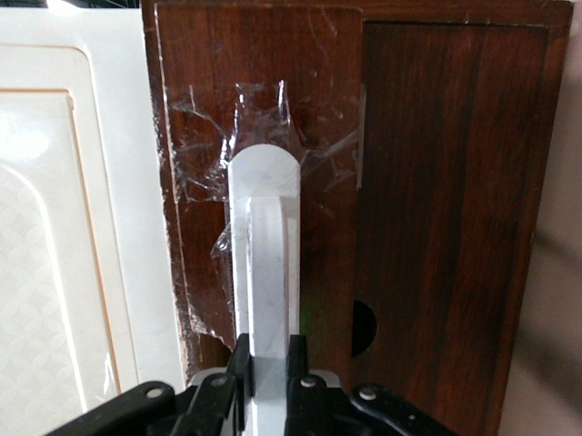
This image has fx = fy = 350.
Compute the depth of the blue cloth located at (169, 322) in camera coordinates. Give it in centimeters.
can't see any blue cloth
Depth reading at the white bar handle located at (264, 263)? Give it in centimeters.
12.7 cm
